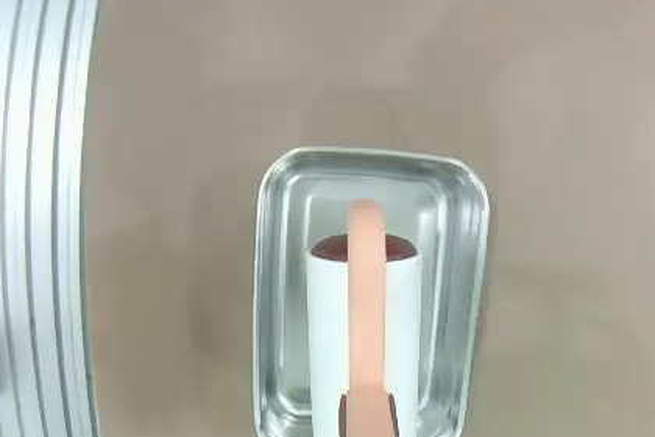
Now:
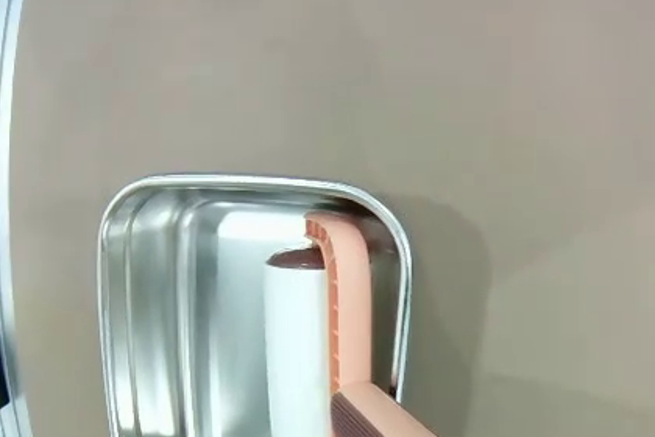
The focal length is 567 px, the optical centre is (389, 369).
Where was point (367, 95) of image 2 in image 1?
[413, 104]
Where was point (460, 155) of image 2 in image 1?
[474, 144]
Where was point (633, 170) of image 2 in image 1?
[575, 153]
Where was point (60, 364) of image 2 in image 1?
[136, 318]
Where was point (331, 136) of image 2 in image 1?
[389, 130]
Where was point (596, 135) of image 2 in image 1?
[553, 132]
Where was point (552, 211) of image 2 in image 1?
[529, 179]
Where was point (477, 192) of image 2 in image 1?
[484, 168]
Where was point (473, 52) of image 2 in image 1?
[480, 79]
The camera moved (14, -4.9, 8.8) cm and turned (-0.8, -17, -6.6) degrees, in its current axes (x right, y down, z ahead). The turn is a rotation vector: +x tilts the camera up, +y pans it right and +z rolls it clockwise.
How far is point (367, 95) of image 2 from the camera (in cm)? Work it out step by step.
Same point in image 1: (413, 104)
Lens distortion: too large to triangulate
Depth by eye ≈ 22.1 cm
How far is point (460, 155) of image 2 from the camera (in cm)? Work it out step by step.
Same point in image 1: (474, 144)
Lens distortion: too large to triangulate
Depth by eye ≈ 22.3 cm
